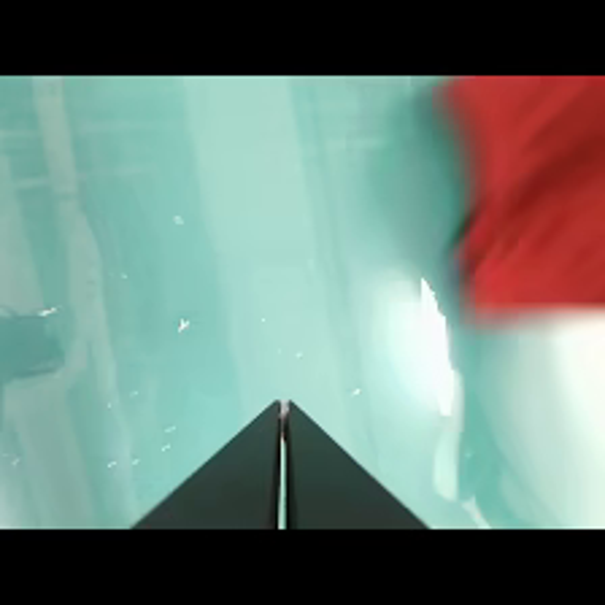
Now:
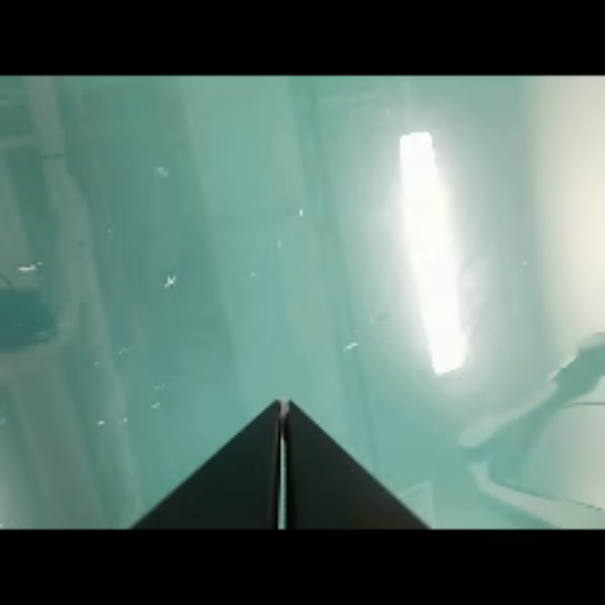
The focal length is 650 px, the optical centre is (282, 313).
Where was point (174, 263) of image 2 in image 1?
[187, 308]
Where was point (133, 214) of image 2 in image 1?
[146, 258]
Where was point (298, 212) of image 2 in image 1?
[307, 258]
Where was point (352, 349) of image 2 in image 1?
[357, 395]
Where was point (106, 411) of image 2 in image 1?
[113, 452]
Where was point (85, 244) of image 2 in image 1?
[98, 286]
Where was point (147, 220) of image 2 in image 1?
[159, 263]
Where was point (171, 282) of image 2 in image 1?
[184, 325]
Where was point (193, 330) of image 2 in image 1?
[201, 373]
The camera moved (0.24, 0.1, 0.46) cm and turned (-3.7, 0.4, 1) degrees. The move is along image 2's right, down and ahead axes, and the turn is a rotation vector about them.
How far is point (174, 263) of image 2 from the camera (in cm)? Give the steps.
Same point in image 1: (187, 308)
Lens distortion: small
With the camera's turn undone = (187, 308) rotated by (3.7, -0.4, -1) degrees = (182, 268)
Shift in x = 182 - 174 = 8 px, too small to triangulate
Depth ~ 37.1 cm
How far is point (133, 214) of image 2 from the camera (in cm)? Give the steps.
Same point in image 1: (146, 258)
Lens distortion: small
With the camera's turn undone = (146, 258) rotated by (3.7, -0.4, -1) degrees = (139, 218)
Shift in x = 139 - 133 = 6 px, too small to triangulate
Depth ~ 35.9 cm
